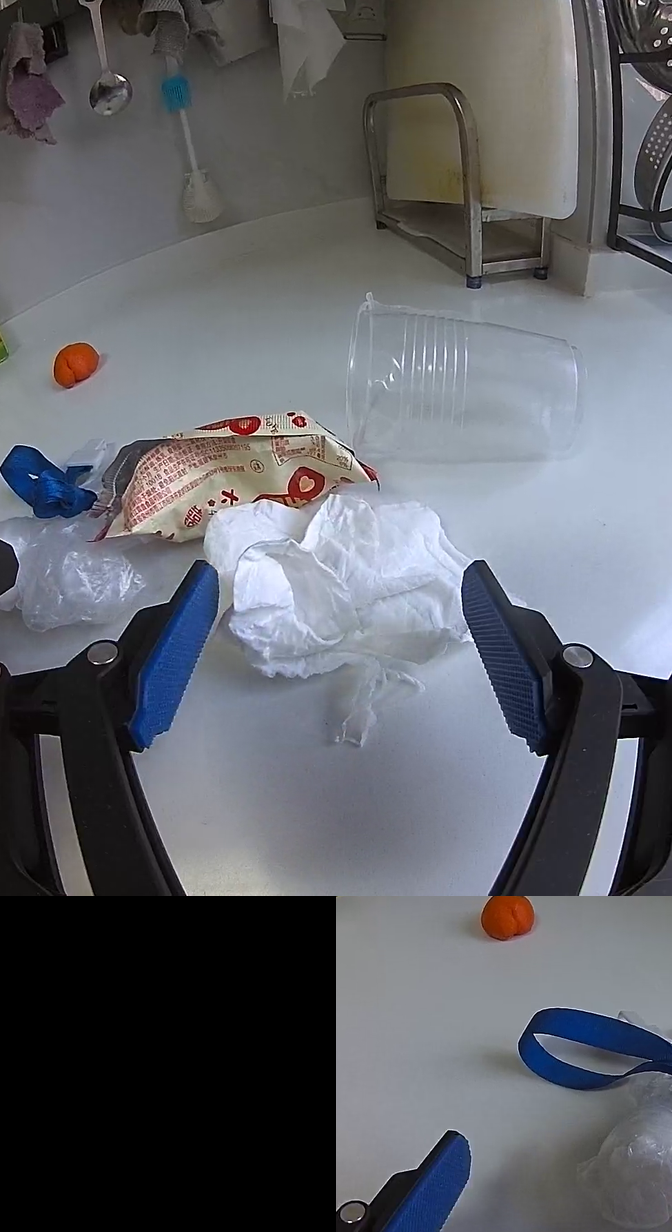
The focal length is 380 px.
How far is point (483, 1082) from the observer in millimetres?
188

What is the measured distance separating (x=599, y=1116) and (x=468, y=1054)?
0.077 m

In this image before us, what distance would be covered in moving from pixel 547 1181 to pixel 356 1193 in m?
0.089

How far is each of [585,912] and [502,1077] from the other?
0.173 m

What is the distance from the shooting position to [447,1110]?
0.180m

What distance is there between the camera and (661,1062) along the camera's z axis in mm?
148

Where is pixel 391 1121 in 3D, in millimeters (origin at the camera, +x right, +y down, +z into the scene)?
(-58, 28, 181)

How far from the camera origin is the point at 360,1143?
17.5cm

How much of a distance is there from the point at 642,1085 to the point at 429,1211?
120 millimetres

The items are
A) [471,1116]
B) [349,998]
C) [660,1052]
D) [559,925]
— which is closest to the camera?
[660,1052]

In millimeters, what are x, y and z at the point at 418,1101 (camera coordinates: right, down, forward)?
(-44, 19, 186)

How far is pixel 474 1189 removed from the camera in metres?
0.154

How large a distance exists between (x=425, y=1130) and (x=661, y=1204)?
11.1 cm

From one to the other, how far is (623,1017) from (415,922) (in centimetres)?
19.9

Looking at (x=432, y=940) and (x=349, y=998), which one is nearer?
(x=349, y=998)

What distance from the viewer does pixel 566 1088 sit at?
180 mm

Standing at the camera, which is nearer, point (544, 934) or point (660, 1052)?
point (660, 1052)

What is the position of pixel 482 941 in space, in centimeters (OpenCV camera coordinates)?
(-1.9, -8.9, 26.8)

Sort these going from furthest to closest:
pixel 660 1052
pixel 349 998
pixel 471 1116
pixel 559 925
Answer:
1. pixel 559 925
2. pixel 349 998
3. pixel 471 1116
4. pixel 660 1052

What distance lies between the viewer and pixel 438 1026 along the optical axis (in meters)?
0.217

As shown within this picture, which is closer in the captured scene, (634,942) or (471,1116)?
(471,1116)

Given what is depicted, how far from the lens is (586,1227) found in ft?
0.449

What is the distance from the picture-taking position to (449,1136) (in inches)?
4.44
